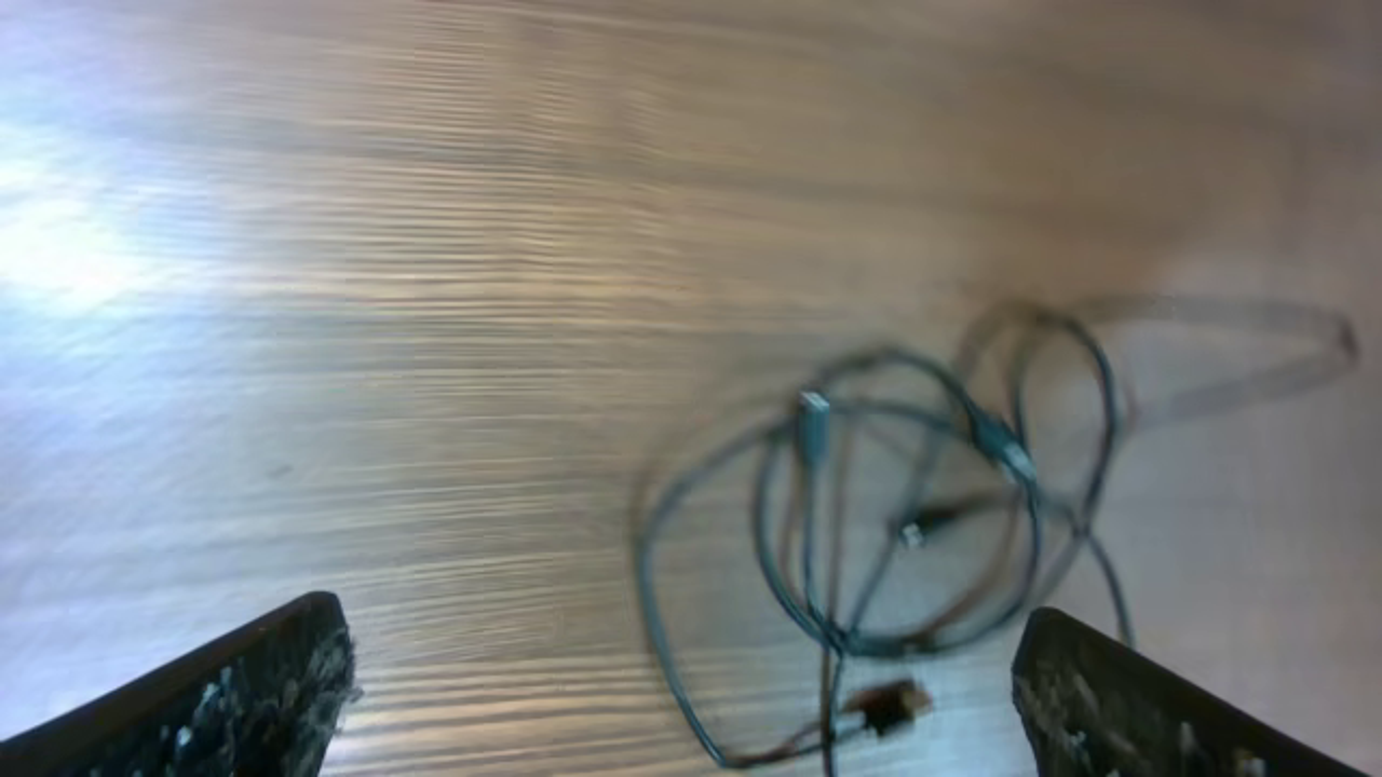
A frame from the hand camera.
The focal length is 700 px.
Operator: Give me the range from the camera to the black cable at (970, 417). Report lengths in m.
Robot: 0.299 metres.
